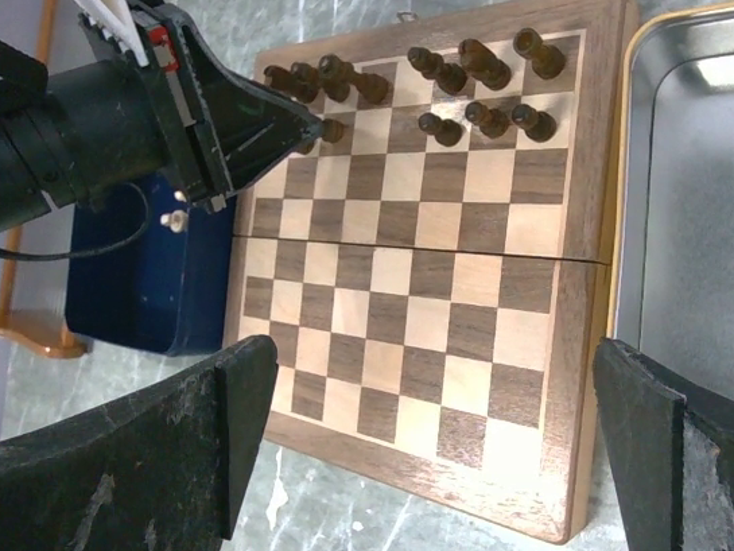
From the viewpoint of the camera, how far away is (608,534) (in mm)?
287

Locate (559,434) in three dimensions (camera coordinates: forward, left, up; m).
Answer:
(0.283, -0.097, -0.080)

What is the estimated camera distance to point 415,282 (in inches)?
13.77

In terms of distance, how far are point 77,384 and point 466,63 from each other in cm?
56.6

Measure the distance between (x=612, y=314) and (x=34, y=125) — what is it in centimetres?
26.4

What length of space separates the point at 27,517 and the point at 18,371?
806 mm

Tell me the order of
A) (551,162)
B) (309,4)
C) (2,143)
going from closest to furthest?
(2,143)
(551,162)
(309,4)

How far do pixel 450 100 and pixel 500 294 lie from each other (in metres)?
0.120

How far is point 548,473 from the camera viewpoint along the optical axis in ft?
0.937

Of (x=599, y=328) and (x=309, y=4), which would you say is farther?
(x=309, y=4)

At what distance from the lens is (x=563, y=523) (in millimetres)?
279

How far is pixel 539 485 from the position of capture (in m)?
0.289

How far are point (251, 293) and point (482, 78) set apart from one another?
0.235m

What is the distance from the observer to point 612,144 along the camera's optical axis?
278 mm

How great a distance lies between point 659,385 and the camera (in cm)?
9.7

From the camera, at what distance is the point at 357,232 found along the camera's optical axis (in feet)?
1.257

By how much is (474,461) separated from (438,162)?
0.173 m

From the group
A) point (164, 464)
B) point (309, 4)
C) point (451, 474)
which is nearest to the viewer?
point (164, 464)

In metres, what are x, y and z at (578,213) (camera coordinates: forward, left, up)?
(0.284, -0.107, 0.031)

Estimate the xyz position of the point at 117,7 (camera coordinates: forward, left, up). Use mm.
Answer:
(260, 102, 111)

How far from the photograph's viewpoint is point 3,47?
0.844 ft

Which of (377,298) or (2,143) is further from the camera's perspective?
(377,298)

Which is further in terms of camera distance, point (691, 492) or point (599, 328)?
point (599, 328)
